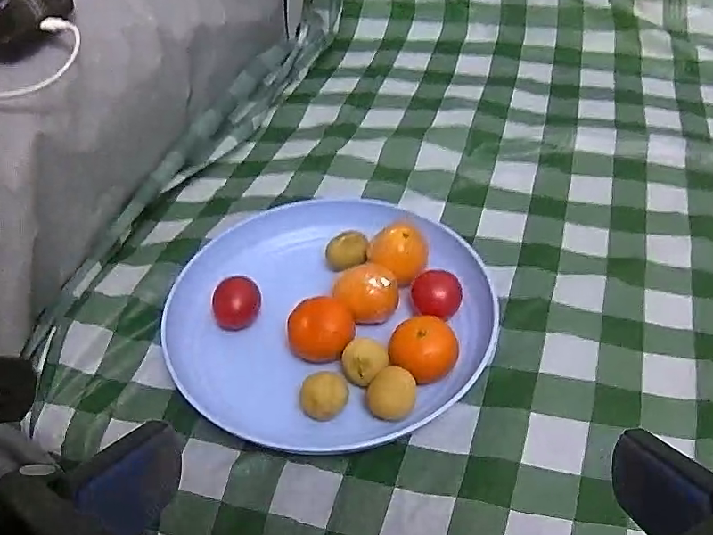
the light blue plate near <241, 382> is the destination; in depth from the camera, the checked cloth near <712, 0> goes closer
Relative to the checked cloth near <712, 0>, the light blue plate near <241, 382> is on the left in the image.
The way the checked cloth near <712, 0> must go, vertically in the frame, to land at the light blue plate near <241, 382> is down.
